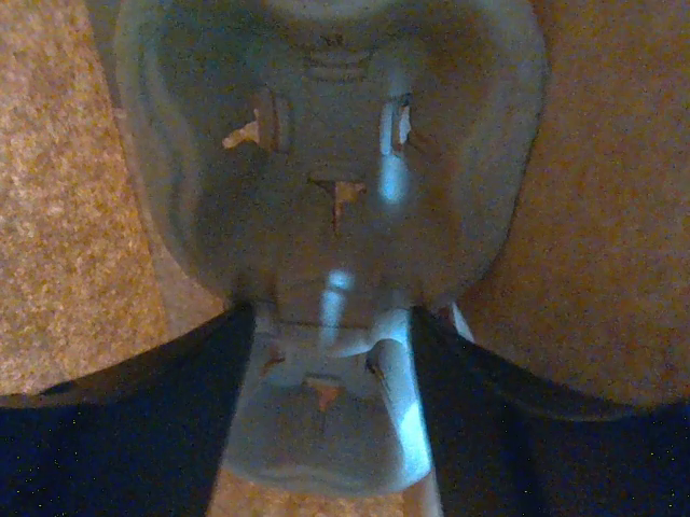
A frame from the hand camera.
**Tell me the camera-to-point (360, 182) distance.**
5.1 in

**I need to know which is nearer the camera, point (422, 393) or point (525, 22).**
Point (525, 22)

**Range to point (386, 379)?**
5.8 in

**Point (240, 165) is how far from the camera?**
5.2 in

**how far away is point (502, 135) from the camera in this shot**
4.3 in

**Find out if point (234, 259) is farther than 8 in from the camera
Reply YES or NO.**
NO

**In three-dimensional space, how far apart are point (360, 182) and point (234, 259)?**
1.9 in

